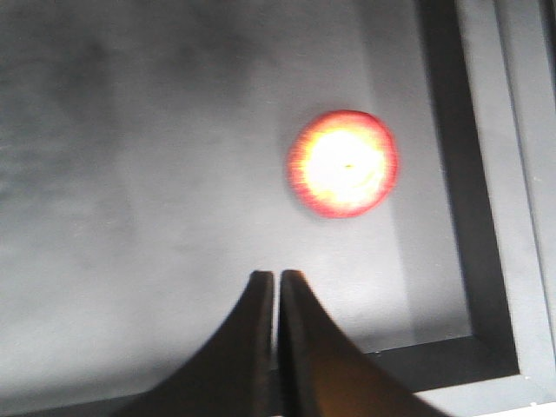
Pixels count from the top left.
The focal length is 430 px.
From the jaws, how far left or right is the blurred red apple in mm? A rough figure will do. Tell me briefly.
43 millimeters to the right or so.
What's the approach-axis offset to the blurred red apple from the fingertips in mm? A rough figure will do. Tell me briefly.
The blurred red apple: 175 millimeters.
